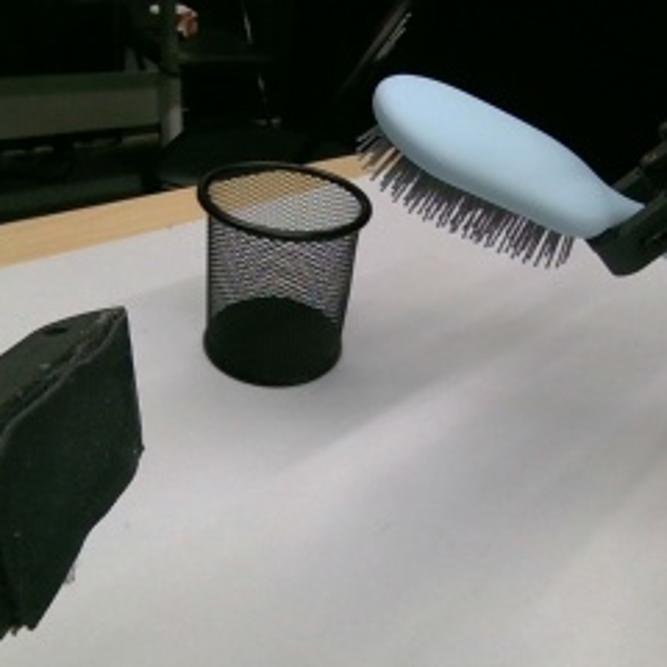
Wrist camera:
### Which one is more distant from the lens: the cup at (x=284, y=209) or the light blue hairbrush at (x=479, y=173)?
the cup

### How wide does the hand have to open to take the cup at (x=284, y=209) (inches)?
approx. 2.9 in

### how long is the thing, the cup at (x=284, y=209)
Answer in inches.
approx. 5.0 in

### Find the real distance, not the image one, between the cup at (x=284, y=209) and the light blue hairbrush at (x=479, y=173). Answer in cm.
approx. 14.4 cm

